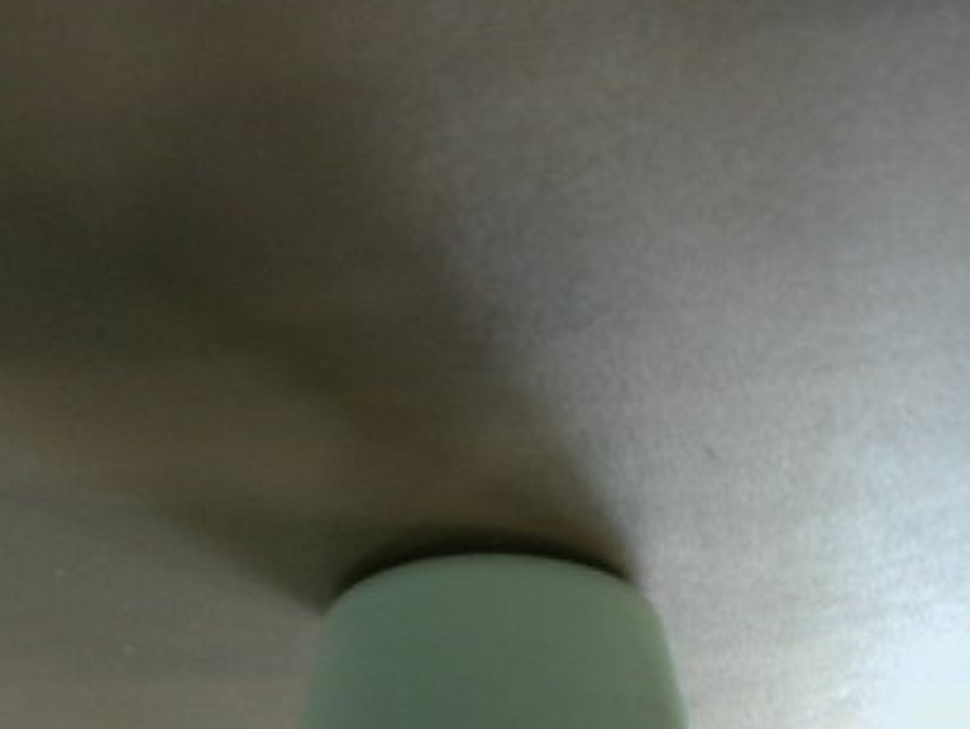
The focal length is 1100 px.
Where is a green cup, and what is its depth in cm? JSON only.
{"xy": [490, 689], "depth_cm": 14.8}
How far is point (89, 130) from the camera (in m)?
0.101
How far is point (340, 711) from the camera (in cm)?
15.3
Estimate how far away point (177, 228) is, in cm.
11.2
